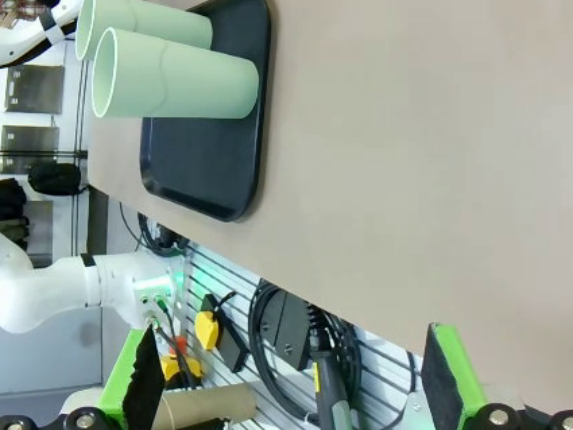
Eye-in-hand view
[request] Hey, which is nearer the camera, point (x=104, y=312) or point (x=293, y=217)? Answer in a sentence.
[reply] When point (x=104, y=312) and point (x=293, y=217) are compared by distance to the camera, the closer is point (x=293, y=217).
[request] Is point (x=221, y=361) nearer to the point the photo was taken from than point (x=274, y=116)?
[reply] no
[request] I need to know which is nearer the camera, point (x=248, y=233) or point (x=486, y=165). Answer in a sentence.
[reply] In the comparison between point (x=248, y=233) and point (x=486, y=165), the closer to the camera is point (x=486, y=165).
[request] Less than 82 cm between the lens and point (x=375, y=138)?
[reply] yes
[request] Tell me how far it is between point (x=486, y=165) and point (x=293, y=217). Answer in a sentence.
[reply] From point (x=486, y=165) to point (x=293, y=217) it is 20.7 cm.
